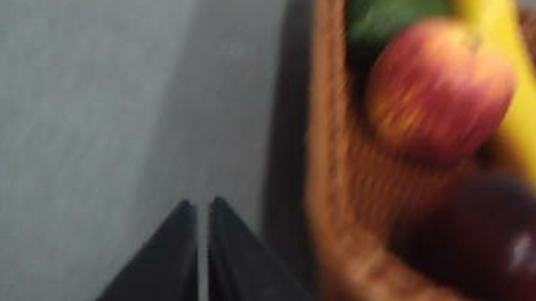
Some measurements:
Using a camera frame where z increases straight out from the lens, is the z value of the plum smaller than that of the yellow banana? Yes
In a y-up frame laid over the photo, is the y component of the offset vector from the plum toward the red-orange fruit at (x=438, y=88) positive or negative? Positive
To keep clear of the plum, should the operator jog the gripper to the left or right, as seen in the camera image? Left
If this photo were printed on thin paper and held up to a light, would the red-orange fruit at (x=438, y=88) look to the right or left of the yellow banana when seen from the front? Left
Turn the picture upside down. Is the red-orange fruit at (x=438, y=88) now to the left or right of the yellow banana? Right
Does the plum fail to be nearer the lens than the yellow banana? No
